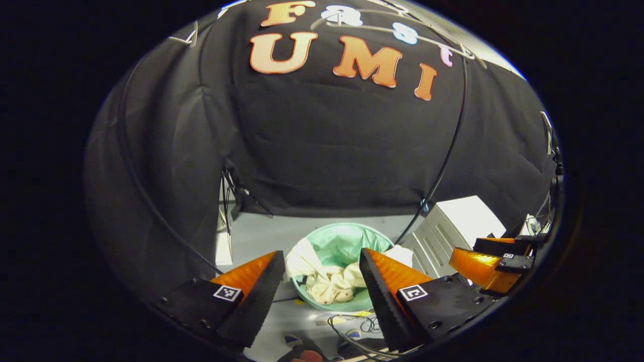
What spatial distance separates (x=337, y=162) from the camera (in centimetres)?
96.8

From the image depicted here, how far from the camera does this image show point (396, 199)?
3.811 ft

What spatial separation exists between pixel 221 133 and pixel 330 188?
796 mm

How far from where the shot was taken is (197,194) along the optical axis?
2.052 feet

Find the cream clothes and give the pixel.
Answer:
(329, 283)

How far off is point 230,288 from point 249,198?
3.498 ft

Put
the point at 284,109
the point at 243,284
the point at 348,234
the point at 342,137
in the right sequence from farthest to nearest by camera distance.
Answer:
the point at 342,137 > the point at 284,109 > the point at 348,234 > the point at 243,284

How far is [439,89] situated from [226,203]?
5.337 ft

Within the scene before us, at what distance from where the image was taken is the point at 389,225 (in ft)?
3.717

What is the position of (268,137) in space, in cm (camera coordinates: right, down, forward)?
(-30.2, -29.4, 83.7)

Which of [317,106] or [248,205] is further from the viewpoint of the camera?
[248,205]

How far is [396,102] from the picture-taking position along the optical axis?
2.413 ft

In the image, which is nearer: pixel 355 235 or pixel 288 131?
pixel 355 235

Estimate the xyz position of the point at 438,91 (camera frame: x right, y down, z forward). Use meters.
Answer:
(0.744, -0.661, 0.654)

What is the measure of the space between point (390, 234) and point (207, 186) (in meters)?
1.244

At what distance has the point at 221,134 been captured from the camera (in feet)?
2.373

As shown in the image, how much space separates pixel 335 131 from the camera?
2.787ft

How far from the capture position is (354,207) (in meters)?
1.232

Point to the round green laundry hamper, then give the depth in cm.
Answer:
(346, 240), 62.1 cm
